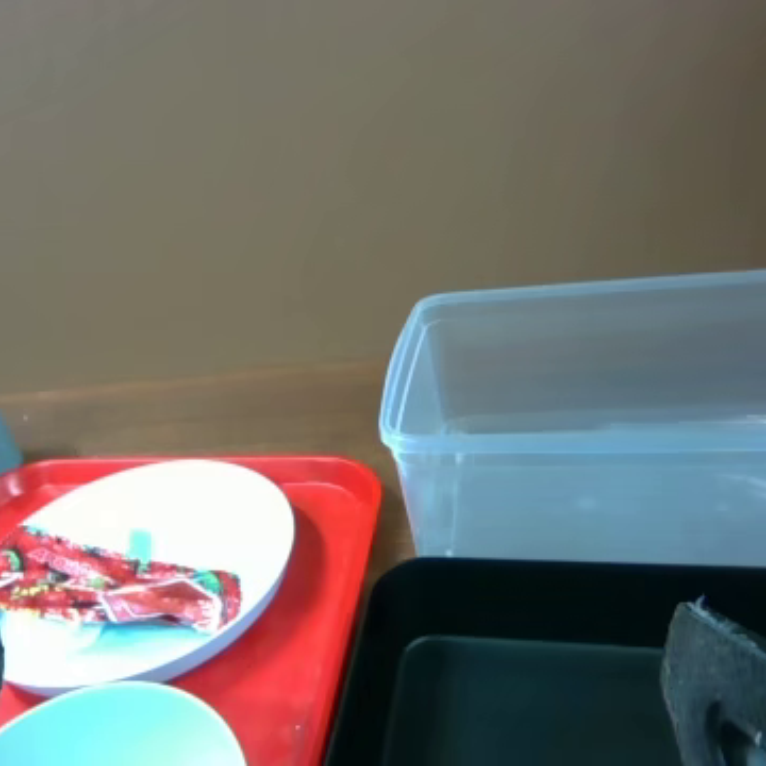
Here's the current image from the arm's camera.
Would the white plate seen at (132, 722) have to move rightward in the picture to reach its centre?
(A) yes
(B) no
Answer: A
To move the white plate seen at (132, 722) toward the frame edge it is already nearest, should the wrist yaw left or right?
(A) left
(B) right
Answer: B
